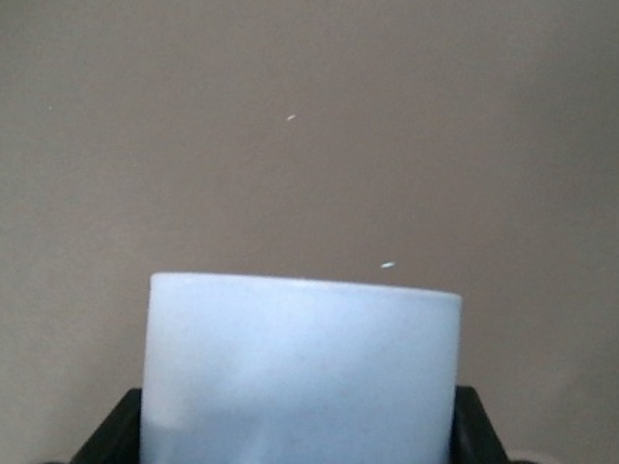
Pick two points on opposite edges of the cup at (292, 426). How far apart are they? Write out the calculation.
Physical size ≈ 6.7 cm
Opposite edges: (141, 418), (449, 435)
Size in pixels = √((449 − 141)² + (435 − 418)²) = 308 px
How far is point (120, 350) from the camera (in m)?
0.529
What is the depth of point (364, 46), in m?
0.485
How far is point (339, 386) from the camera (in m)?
0.106
